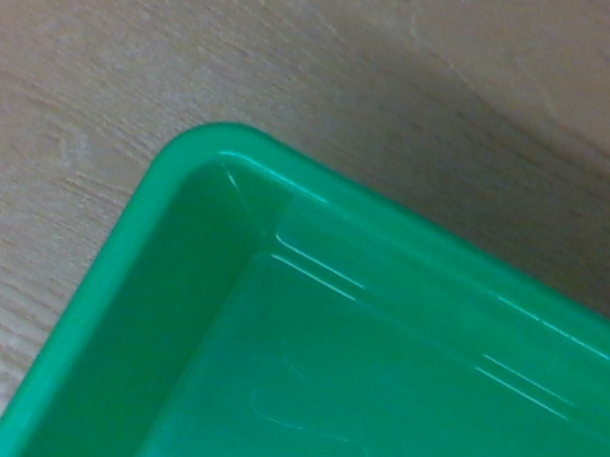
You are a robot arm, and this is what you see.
What's the 3D distance the spot at (373, 32) to the spot at (113, 285)? [cm] Digits only. -> 18.8
If I'm looking through this camera, how far away is the spot at (352, 62)? [cm] Digits only. -> 42.1
is the camera less than 10 cm away from the spot at (113, 285)
True or false? -> false
